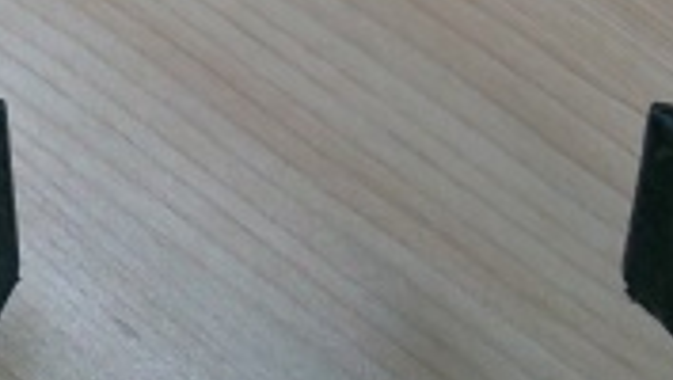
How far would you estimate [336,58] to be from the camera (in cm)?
15.4

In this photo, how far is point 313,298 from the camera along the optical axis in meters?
0.134

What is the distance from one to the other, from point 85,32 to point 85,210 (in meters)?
0.035

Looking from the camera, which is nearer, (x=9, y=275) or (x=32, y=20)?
(x=9, y=275)

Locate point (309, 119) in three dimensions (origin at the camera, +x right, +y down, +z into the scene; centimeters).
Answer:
(-0.5, -1.3, 14.7)

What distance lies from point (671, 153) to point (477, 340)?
0.055 metres

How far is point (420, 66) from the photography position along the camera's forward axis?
158mm

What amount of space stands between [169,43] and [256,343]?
5.6cm

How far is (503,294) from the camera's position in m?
0.142

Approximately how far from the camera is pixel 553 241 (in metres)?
0.149

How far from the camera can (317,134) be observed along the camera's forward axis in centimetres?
14.6

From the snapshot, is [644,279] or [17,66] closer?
[644,279]

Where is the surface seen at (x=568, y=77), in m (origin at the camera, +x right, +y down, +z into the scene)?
(0.045, -0.022, 0.166)

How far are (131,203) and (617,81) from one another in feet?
0.324

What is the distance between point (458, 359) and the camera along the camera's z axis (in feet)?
0.446

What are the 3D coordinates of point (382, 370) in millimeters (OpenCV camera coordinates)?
(6, 27, 132)

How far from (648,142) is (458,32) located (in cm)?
7.4

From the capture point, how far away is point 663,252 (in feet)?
0.314

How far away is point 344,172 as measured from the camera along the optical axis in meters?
0.144

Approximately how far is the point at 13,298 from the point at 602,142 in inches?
4.28
